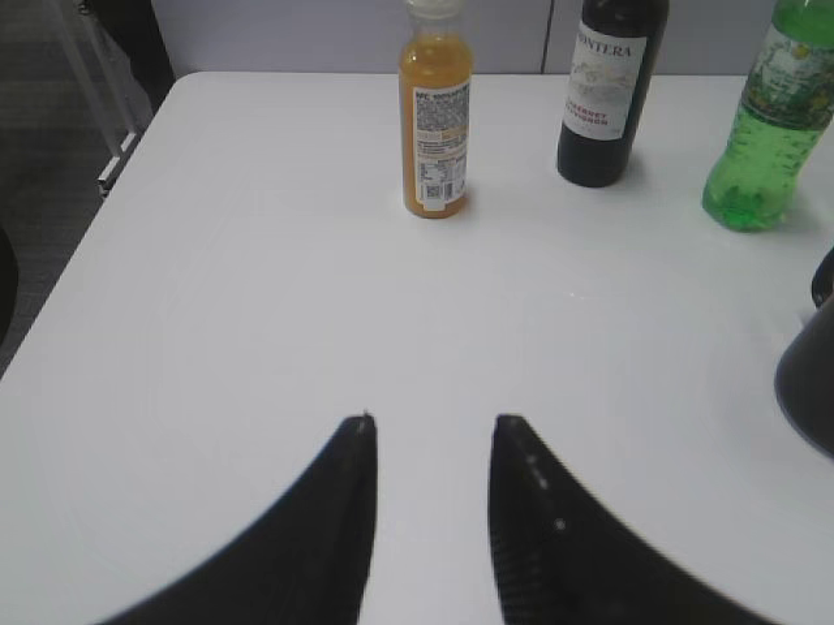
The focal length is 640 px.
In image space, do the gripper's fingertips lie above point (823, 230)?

No

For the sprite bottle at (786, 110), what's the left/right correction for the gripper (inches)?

Right 8.9 inches

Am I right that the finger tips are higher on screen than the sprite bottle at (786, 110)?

No

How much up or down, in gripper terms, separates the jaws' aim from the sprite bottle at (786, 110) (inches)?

Up 1.5 inches

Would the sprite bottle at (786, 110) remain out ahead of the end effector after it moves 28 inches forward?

No

